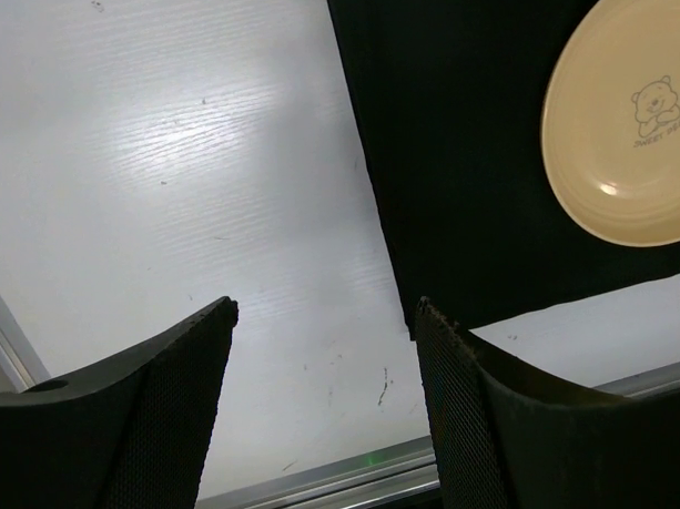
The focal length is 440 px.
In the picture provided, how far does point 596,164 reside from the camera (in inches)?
12.96

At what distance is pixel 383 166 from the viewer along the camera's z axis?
1.019ft

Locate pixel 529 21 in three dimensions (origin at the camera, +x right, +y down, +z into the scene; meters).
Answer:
(0.126, -0.155, 0.288)

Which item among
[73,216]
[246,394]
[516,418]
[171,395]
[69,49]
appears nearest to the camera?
[516,418]

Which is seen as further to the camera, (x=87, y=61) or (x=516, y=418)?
(x=87, y=61)

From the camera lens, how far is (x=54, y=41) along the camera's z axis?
0.904 ft

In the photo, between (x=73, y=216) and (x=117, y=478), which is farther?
(x=73, y=216)

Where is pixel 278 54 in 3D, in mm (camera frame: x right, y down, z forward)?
(-41, -134, 291)

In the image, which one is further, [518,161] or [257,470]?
[257,470]

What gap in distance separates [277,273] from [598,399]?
292mm

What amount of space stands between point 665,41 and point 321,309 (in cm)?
31.8

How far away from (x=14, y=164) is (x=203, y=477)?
310mm

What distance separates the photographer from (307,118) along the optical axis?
0.307m

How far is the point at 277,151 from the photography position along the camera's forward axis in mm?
313

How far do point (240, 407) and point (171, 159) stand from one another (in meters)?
0.220

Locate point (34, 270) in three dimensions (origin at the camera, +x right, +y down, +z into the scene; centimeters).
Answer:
(-23.0, 1.2, 32.5)

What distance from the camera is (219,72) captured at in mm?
291

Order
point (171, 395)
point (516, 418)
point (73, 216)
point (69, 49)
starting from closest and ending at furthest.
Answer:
point (516, 418)
point (171, 395)
point (69, 49)
point (73, 216)

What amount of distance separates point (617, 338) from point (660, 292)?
5.6 cm

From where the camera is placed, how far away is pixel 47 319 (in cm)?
33.9

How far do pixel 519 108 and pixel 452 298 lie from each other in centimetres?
15.2

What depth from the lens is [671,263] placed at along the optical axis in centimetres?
36.5

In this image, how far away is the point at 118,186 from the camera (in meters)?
0.310
